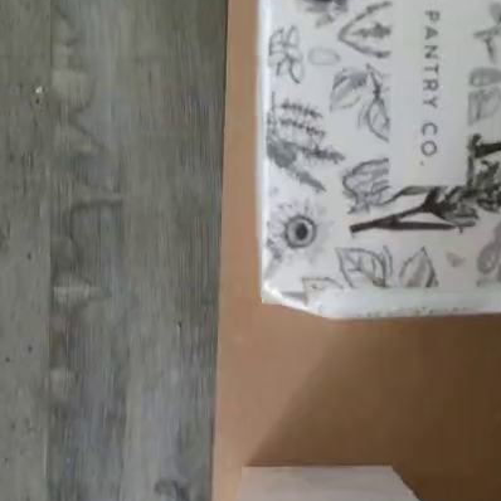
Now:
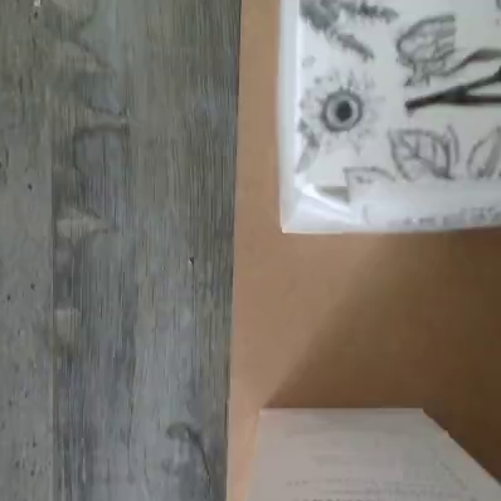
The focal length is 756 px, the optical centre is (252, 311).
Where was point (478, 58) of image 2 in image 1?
[407, 193]
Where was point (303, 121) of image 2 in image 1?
[270, 238]
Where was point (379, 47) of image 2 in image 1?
[329, 182]
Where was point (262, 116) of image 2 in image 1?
[244, 198]
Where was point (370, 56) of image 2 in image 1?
[322, 189]
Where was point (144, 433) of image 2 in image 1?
[133, 489]
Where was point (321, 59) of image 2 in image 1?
[283, 190]
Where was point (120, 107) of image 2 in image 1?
[114, 184]
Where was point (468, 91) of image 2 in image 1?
[399, 219]
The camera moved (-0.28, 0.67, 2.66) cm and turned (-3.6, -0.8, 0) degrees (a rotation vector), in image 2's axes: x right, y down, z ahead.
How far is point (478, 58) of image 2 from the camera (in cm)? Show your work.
Same point in image 1: (407, 193)
Lens distortion: small
With the camera's turn undone = (407, 193) rotated by (3.6, 0.8, 0) degrees = (420, 143)
Parallax in y = 143 - 58 = 85 px
Pixels from centre = 143 - 311 = -168 px
Depth = (focal length * move down - pixels from centre * move ahead) / parallax = (756 * 0.67 - (-168) * 2.66) / 85 = (506.52 - (-446.88)) / 85 = 953.4 / 85 = 11.2 cm
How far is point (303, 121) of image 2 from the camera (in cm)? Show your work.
Same point in image 1: (270, 238)
Lens distortion: small
With the camera's turn undone = (270, 238) rotated by (3.6, 0.8, 0) degrees = (281, 190)
Parallax in y = 190 - 121 = 69 px
Pixels from centre = 190 - 311 = -121 px
Depth = (focal length * move down - pixels from centre * move ahead) / parallax = (756 * 0.67 - (-121) * 2.66) / 69 = (506.52 - (-321.86)) / 69 = 828.38 / 69 = 12.0 cm
